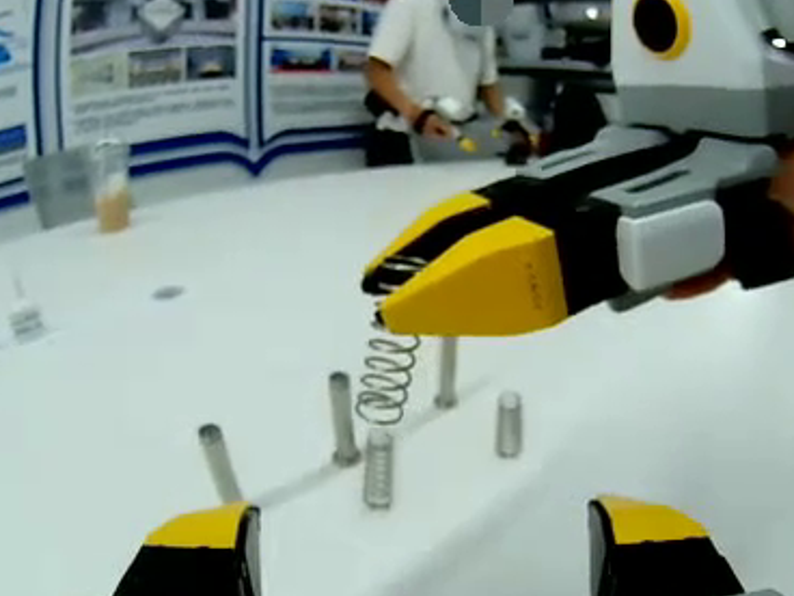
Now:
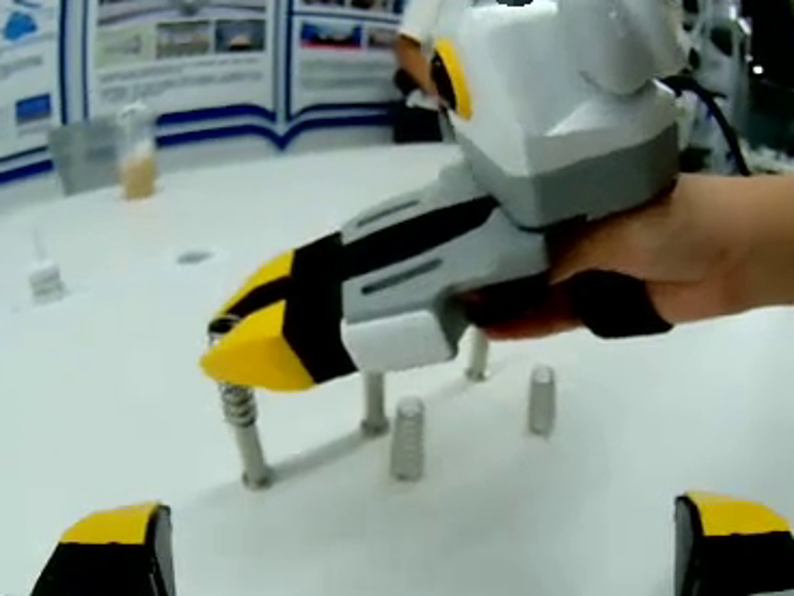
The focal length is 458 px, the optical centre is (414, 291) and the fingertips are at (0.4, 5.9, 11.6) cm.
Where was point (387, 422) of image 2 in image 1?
[358, 452]
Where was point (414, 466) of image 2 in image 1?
[385, 494]
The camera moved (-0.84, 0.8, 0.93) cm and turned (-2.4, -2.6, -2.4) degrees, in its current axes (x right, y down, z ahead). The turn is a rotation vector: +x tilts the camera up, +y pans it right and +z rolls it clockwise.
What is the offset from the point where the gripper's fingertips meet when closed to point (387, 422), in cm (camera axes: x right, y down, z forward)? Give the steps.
In image 1: (358, 452)
Lens distortion: too large to triangulate
Estimated depth ≈ 25.3 cm
Right of the camera ≈ -1.6 cm
Down from the camera ≈ 7.4 cm
Offset = (right, down, depth) − fingertips = (-1.6, 7.4, 25.3) − (0.4, 5.9, 11.6) = (-2.0, 1.5, 13.7) cm
Is that point where the fingertips would close? no
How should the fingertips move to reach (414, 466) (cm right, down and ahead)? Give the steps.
In image 1: (385, 494)
Lens distortion: too large to triangulate
Estimated depth ≈ 22.0 cm
Right of the camera ≈ 0.0 cm
Down from the camera ≈ 8.8 cm
Offset = (right, down, depth) − fingertips = (0.0, 8.8, 22.0) − (0.4, 5.9, 11.6) = (-0.4, 2.9, 10.4) cm
Is that point where the fingertips would close? no
